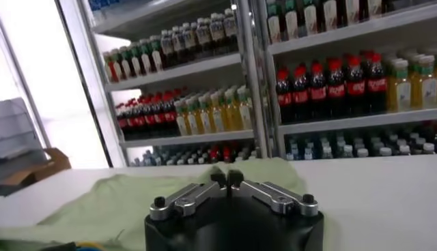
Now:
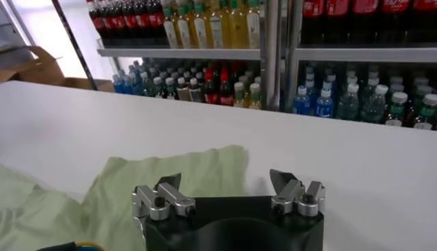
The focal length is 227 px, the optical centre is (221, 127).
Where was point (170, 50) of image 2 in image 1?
[181, 138]
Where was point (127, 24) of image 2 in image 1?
[146, 121]
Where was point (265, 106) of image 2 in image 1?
hidden
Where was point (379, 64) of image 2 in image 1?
[343, 131]
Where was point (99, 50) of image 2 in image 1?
[120, 143]
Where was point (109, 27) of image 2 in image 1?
[131, 125]
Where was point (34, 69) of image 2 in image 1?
[47, 168]
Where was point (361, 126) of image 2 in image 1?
[321, 161]
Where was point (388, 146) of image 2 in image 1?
[336, 168]
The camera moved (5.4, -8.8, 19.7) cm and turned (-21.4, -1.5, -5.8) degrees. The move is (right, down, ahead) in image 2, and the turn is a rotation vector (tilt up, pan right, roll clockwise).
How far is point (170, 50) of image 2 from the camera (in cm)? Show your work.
Match in image 1: (181, 138)
Lens distortion: small
Without the rotation = (181, 138) rotated by (21.4, 1.5, 5.8) degrees = (189, 47)
Parallax in x = 189 - 170 = 19 px
Pixels from centre = 189 - 221 = -32 px
Depth = (focal length * move right - pixels from centre * move ahead) / parallax = (227 * 5.4 - (-32) * 19.7) / 19 = (1225.8 - (-630.4)) / 19 = 1856.2 / 19 = 97.7 cm
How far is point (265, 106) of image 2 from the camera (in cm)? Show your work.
Match in image 1: hidden, so can't triangulate
Depth by eye ≈ 85.4 cm
